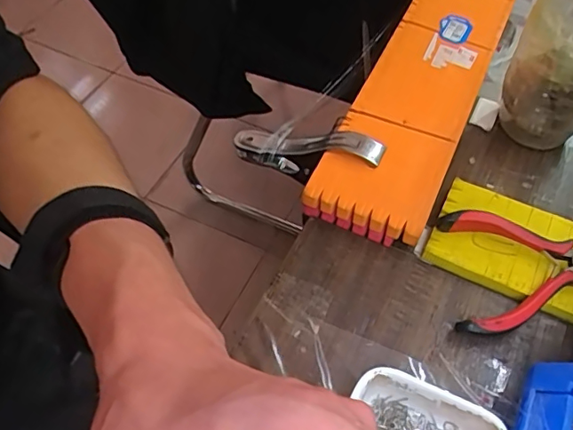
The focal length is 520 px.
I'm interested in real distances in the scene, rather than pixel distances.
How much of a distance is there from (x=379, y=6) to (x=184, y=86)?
13.69 inches

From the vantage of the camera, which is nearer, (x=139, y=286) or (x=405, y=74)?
(x=139, y=286)

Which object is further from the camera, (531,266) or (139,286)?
(531,266)

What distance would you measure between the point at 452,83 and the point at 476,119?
0.122ft

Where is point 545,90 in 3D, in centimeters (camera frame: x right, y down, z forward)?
(17.9, -8.6, 34.7)

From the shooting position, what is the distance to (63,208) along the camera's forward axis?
0.831 ft

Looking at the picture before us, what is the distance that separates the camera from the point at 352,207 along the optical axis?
33.6 centimetres

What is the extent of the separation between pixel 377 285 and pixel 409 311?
0.088 ft

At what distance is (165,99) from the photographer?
127.6cm

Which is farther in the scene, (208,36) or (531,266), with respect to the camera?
(208,36)

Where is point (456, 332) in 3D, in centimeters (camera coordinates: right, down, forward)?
(10.5, 7.2, 30.7)

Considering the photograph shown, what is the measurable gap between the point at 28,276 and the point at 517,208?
29.5cm

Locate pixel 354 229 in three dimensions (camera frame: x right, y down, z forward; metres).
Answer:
(0.047, 0.010, 0.349)

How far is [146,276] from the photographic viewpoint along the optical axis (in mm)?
214

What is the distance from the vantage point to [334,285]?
0.33m

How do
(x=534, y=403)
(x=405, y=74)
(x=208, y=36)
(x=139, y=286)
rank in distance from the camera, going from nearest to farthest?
1. (x=139, y=286)
2. (x=534, y=403)
3. (x=405, y=74)
4. (x=208, y=36)

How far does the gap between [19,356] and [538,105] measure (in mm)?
395

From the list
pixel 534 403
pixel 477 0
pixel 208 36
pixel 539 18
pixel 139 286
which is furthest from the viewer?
pixel 208 36

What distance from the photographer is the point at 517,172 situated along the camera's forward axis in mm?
385

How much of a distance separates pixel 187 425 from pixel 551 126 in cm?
34.4

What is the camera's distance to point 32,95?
12.79 inches

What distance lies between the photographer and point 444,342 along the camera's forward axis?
1.002 ft

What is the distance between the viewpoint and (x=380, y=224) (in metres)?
0.33
